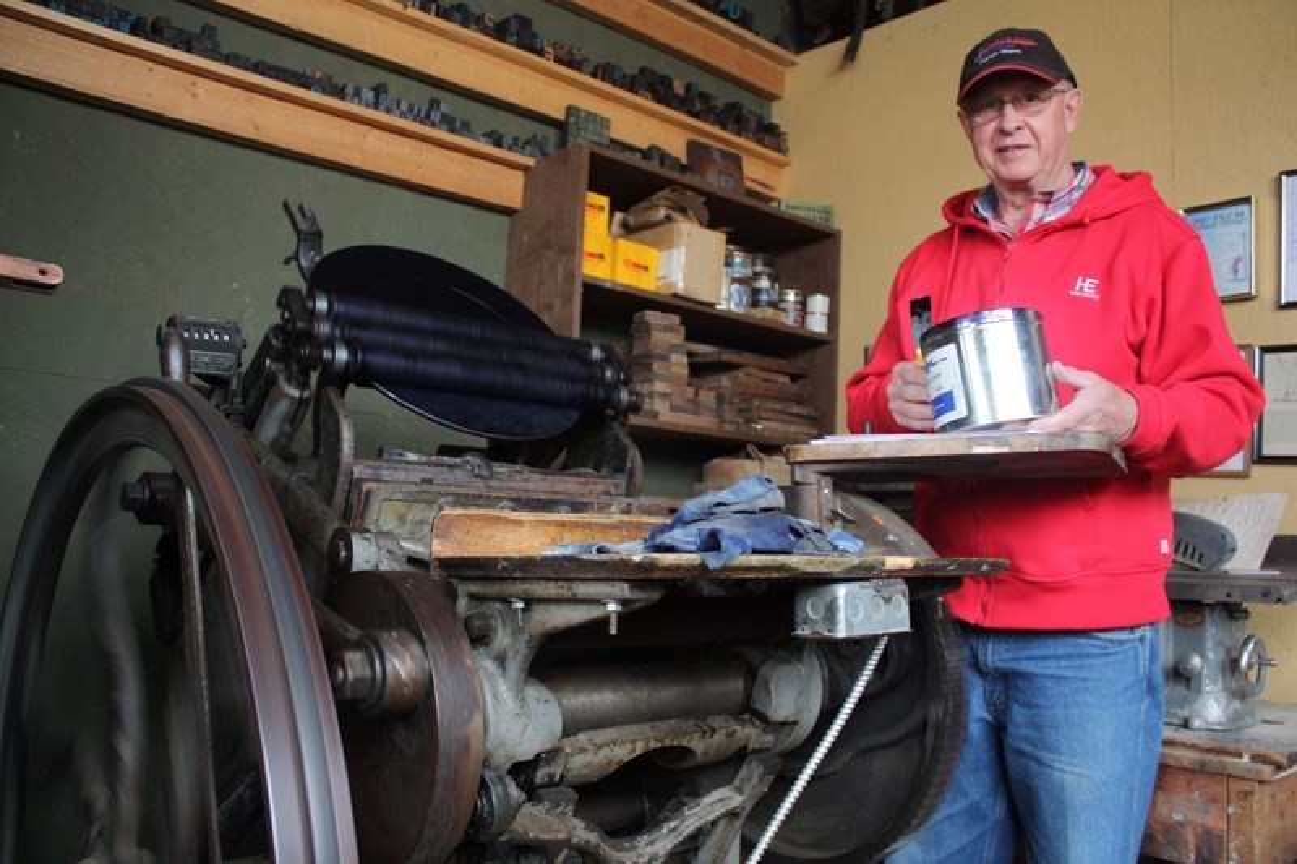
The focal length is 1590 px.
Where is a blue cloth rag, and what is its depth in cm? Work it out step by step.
Location: (728, 530)
Edge pixels: (543, 553), (855, 537)
Size in pixels = sqrt((855 - 543)^2 + (553 - 537)^2) = 312 px
True size: about 38.1 cm
Depth = focal length * true size / size in pixels = 1590 * 38.1 / 312 = 194.2 cm
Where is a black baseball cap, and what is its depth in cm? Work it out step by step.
Location: (1014, 59)
Edge pixels: (963, 62), (1061, 54)
Size in pixels = sqrt((1061 - 963)^2 + (62 - 54)^2) = 98 px
True size: about 14.7 cm
Depth = focal length * true size / size in pixels = 1590 * 14.7 / 98 = 238.5 cm
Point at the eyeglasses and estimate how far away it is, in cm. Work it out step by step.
Location: (1017, 101)
Edge pixels: (965, 114), (1069, 91)
Size in pixels = sqrt((1069 - 965)^2 + (114 - 91)^2) = 107 px
True size: about 16.4 cm
Depth = focal length * true size / size in pixels = 1590 * 16.4 / 107 = 243.7 cm
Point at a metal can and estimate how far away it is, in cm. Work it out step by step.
Location: (988, 370)
Edge pixels: (928, 380), (1048, 360)
Size in pixels = sqrt((1048 - 928)^2 + (380 - 360)^2) = 122 px
True size: about 16.0 cm
Depth = focal length * true size / size in pixels = 1590 * 16.0 / 122 = 208.5 cm
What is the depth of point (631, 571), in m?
1.80
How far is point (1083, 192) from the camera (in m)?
2.45
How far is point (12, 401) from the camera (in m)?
3.62
